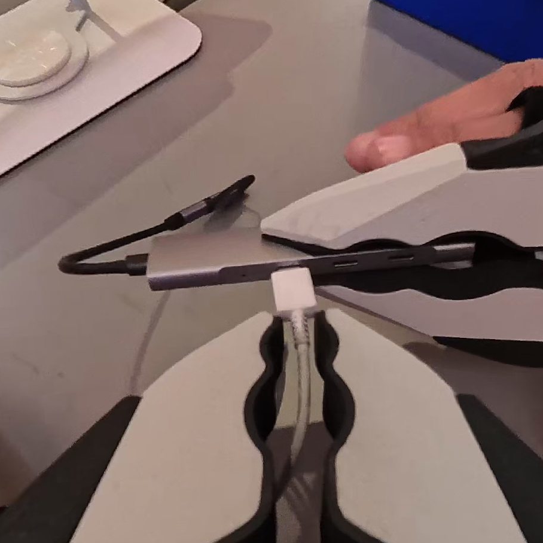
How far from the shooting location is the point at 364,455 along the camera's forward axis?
76mm

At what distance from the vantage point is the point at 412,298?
156mm

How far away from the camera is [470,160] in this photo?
132mm

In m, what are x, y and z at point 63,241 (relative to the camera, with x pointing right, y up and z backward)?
(-0.127, 0.013, -0.315)

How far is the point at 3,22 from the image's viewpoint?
1.506ft

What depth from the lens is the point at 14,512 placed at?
0.226ft

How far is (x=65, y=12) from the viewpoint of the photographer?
44.9 centimetres

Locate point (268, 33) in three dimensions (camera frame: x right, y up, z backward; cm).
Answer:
(0.0, 17.4, -40.9)

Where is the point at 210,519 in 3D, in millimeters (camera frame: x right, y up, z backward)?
(-9, -37, -66)

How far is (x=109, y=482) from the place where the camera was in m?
0.073

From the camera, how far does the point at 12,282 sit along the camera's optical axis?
0.989ft

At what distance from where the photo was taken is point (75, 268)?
0.180 metres
